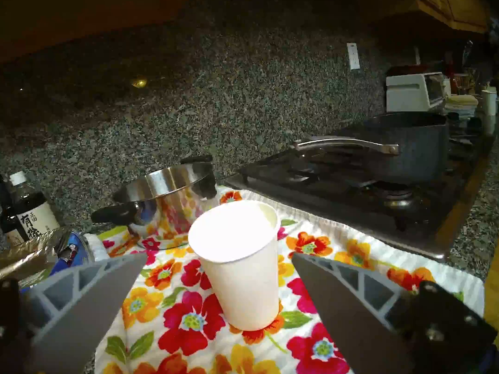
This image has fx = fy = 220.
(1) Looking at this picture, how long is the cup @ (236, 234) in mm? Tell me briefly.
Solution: About 124 mm.
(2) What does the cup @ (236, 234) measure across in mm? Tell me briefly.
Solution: Looks like 65 mm.
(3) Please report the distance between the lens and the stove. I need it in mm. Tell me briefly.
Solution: Looks like 255 mm.
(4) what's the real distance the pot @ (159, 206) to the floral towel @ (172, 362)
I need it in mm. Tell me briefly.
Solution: 208 mm
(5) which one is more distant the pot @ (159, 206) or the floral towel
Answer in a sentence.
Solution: The pot lies farther out.
